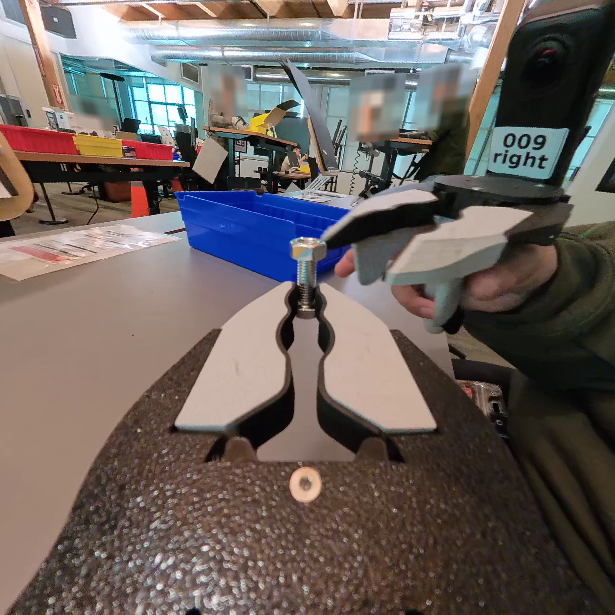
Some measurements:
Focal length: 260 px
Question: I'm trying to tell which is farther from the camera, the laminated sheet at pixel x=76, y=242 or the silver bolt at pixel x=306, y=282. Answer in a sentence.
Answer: I'd go with the laminated sheet.

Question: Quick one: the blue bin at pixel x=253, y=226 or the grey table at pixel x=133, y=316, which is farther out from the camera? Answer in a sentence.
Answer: That's the blue bin.

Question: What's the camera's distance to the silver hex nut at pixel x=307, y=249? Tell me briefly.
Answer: 11.7 cm, roughly.

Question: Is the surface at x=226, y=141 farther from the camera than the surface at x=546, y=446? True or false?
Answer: True

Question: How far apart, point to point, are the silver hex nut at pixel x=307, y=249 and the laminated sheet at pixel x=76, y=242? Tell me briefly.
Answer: About 56.2 cm, straight-line.

